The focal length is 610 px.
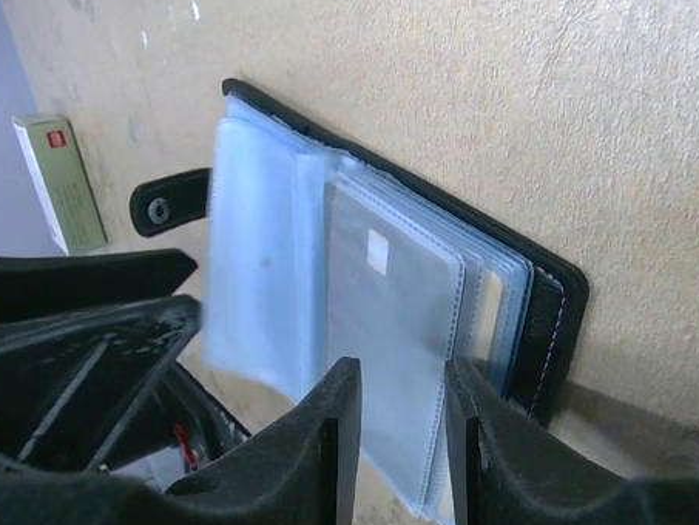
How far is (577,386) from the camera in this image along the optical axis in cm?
12.9

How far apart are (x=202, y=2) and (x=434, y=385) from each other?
0.17 meters

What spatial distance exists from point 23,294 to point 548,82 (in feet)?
0.74

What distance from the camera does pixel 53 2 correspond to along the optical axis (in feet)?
1.41

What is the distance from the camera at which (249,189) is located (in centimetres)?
21.3

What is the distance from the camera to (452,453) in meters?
0.13

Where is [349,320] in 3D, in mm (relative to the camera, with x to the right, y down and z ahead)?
(0, 18, 183)

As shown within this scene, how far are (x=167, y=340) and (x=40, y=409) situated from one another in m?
0.05

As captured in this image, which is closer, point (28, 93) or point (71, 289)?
point (71, 289)

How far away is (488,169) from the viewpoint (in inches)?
5.25

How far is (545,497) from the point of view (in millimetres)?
63

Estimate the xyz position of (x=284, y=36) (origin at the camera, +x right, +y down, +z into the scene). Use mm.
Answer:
(-19, -68, 190)

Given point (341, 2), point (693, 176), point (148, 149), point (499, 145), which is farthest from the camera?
point (148, 149)

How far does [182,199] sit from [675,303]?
0.18m

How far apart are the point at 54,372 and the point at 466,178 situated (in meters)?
0.16

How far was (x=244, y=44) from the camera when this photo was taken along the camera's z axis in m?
0.21

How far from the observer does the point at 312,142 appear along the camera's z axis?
18.3 centimetres

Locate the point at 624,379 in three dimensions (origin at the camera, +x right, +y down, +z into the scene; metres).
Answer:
(0.056, 0.024, 0.117)

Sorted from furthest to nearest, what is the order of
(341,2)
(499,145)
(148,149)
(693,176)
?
1. (148,149)
2. (341,2)
3. (499,145)
4. (693,176)

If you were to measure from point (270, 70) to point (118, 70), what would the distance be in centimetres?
18.7

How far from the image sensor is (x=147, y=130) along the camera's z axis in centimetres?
34.6

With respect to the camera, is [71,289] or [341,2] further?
[71,289]

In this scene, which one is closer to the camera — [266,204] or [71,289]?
[266,204]
